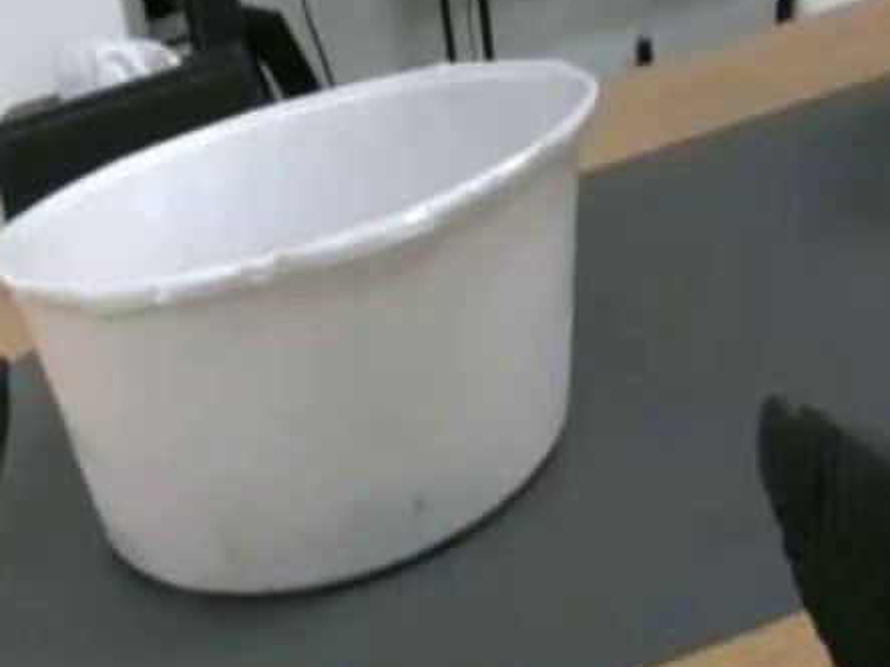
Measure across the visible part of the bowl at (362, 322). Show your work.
True size ~ 18.1 cm
Edge pixels: (66, 432), (575, 244)
Size in the image = sqrt((575 - 66)**2 + (432 - 244)**2) = 543 px
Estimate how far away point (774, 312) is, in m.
0.400
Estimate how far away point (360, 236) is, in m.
0.269
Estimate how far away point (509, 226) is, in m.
0.298
